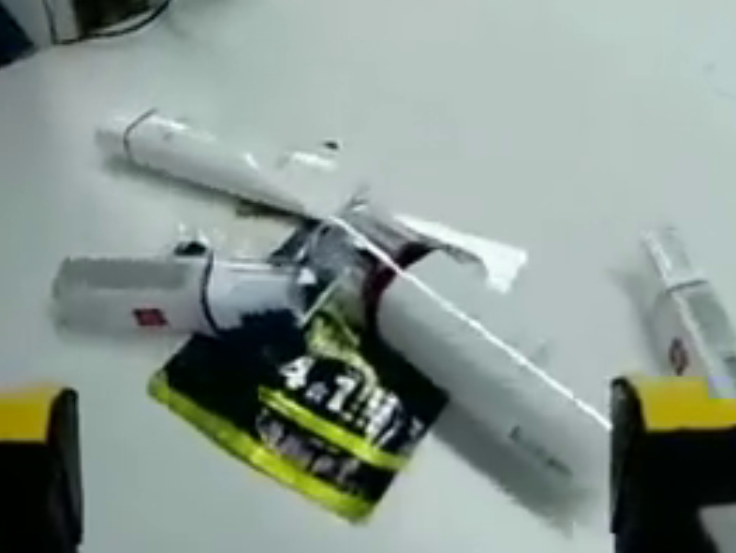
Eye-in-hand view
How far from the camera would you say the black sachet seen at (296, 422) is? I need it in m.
About 0.241 meters.
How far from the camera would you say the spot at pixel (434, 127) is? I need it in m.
About 0.388 meters.
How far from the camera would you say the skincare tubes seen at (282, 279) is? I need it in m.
About 0.269 meters.
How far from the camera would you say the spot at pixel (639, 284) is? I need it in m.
About 0.282 meters.
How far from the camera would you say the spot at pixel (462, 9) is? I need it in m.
About 0.528 meters.
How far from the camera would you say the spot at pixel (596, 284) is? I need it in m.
About 0.285 meters.
